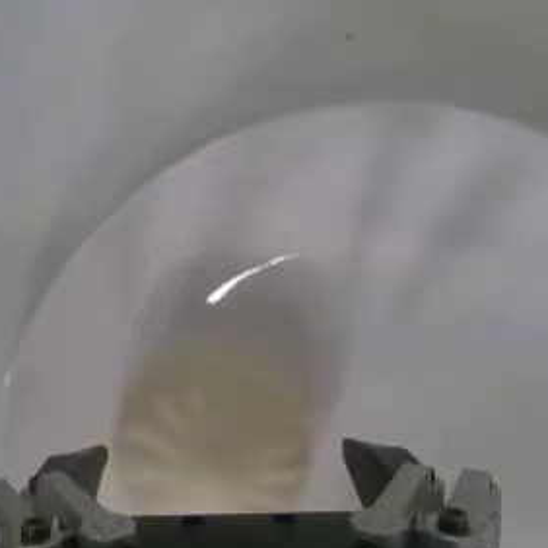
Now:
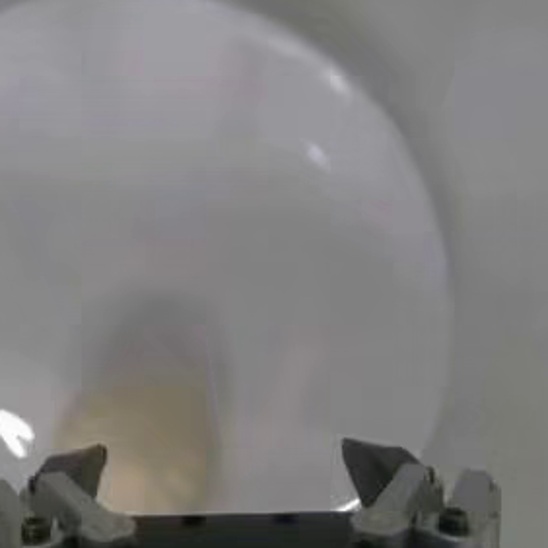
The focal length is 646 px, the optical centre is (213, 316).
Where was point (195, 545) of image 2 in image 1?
on the gripper
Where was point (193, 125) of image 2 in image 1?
[443, 289]
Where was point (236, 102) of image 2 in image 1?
[500, 266]
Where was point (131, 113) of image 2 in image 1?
[370, 269]
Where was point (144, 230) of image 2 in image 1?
[368, 409]
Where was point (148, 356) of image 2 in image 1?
out of view
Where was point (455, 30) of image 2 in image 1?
out of view
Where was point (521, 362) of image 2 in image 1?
out of view
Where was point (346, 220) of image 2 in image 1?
out of view
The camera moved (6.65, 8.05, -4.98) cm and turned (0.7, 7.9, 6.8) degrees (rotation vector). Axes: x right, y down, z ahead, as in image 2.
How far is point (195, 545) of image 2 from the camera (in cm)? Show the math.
Same point in image 1: it moves with the camera, so can't triangulate
Estimated depth: about 14.8 cm
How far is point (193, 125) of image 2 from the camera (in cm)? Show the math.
Same point in image 1: (443, 289)
Lens distortion: small
Corrected for the turn = (443, 289) rotated by (-0.7, -7.9, -6.8) degrees = (343, 277)
Shift in y = 277 - 125 = 152 px
Pixels from centre = 277 - 316 = -39 px
Depth = (focal length * move down - pixels from centre * move ahead) / shift = (646 * 8.05 - (-39) * (-4.98)) / 152 = (5200.3 - 194.22) / 152 = 5006.08 / 152 = 32.9 cm
